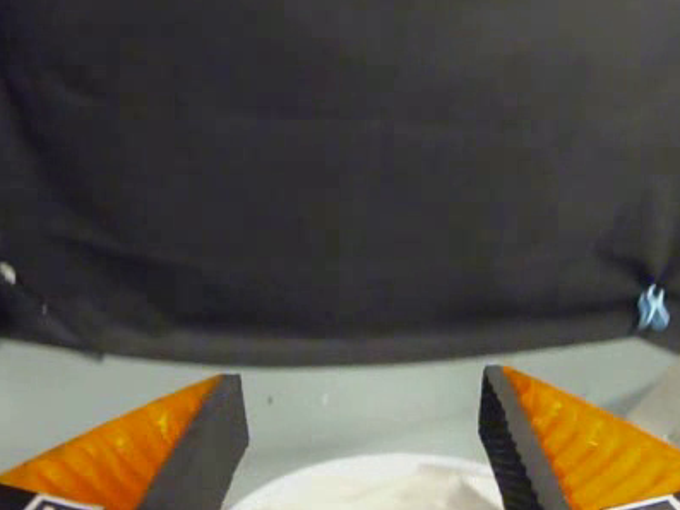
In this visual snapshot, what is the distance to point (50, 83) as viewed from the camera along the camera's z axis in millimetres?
629

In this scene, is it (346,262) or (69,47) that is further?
(346,262)

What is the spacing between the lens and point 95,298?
96.9 cm

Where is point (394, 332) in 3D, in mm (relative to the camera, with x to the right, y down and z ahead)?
(112, 187, 1134)

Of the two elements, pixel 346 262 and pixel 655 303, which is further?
pixel 655 303

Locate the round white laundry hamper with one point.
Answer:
(317, 505)

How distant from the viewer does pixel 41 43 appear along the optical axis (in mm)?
582

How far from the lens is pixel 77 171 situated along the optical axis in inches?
29.36

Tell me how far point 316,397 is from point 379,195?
520 millimetres

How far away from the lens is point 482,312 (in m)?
1.125

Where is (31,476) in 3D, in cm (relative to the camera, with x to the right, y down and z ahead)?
(-6.1, 5.4, 9.0)

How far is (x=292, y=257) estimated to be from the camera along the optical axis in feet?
3.012

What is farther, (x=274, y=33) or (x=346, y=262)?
(x=346, y=262)

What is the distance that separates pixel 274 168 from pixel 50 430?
70.3 centimetres

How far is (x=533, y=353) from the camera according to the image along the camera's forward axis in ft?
4.124

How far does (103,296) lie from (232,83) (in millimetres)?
555

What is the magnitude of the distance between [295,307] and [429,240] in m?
0.289

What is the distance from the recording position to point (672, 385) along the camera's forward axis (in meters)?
0.628
